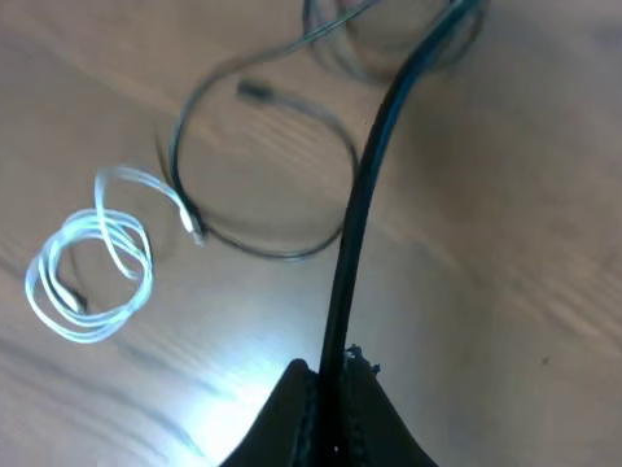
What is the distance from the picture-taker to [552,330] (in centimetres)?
34.8

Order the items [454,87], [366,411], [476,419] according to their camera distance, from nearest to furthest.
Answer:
[366,411], [476,419], [454,87]

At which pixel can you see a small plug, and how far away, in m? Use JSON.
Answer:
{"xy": [255, 90], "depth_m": 0.381}

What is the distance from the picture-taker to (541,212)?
1.167 feet

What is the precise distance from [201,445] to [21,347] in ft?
0.59

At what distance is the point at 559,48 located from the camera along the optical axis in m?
0.36

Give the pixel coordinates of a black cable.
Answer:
(357,206)

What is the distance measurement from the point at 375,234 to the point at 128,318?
0.23 metres

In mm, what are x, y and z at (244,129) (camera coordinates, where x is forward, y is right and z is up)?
(379, -59, 93)

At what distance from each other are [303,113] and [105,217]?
19.9 cm

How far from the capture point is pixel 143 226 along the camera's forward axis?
0.38 metres

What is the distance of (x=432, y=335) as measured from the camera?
354mm

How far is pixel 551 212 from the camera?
0.35 meters

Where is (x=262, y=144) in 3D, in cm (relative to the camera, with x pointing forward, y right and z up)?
(37.6, -4.3, 7.9)

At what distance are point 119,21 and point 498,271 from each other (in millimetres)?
410

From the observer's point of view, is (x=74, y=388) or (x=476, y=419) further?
(x=74, y=388)

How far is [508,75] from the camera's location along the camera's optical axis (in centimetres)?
36.7

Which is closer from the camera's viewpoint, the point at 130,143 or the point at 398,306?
the point at 398,306

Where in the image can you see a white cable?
[92,271]

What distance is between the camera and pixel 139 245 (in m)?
0.38
